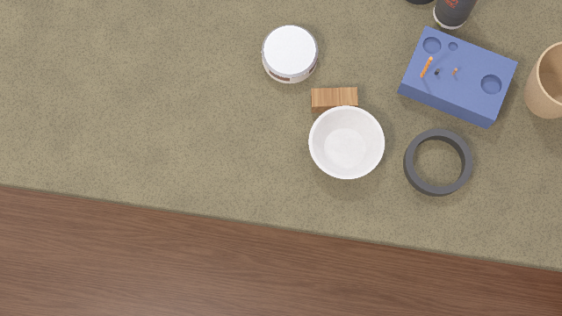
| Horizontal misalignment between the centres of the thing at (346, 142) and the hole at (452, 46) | 0.214 m |
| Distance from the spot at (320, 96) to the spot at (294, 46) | 0.087 m |
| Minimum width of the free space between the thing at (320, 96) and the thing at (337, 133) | 0.007 m |
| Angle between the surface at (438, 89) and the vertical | 90 deg |
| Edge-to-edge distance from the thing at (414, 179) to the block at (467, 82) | 0.032 m |
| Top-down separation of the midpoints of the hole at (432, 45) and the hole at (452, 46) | 0.031 m |
